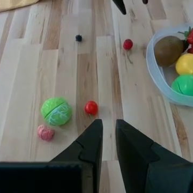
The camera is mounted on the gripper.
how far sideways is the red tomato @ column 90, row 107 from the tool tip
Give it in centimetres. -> left by 2.0 centimetres
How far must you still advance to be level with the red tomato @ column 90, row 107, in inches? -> 7.1 inches
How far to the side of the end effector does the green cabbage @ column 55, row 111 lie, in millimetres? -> left by 76 millimetres
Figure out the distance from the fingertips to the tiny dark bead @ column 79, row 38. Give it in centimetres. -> 32.7 centimetres
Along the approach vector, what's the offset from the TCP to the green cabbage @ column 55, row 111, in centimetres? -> 15.8 centimetres
